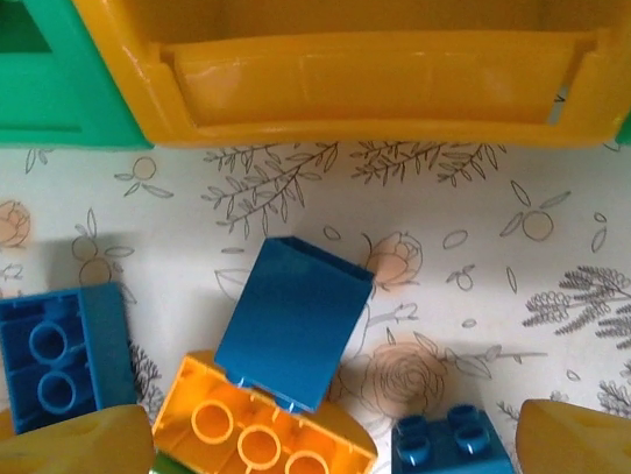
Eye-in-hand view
[request] How far apart are the orange bin at (373, 78) and point (555, 344) in real space, point to point (centimetres)? Leave out the unit.
[reply] 10.0
[request] Which object, the orange bin at (373, 78) or point (467, 281), has more distance to the camera?
[reply] point (467, 281)
[request] The upturned orange brick at (262, 452) — depth (centimetres)? Leave out the unit.
[reply] 13.6
[request] Looking at this photo, would you say the blue brick at (293, 323) is nearer to the camera than point (502, 356)?
[reply] Yes.
[request] Roughly how far is the blue brick at (293, 323) from the upturned orange brick at (262, 452) in the actual scene (centimetres)? Leave out the unit.
[reply] 4.6
[request] What's the depth of point (527, 84) in this frame (centimetres)? Leave out the unit.
[reply] 10.2
[request] Please report the distance between the lens and point (291, 105). Use centimetres. Leave out the unit.
[reply] 11.4
[request] Could you estimate how far point (555, 344) is from the camera (centimetres)? Leave out the unit.
[reply] 14.0
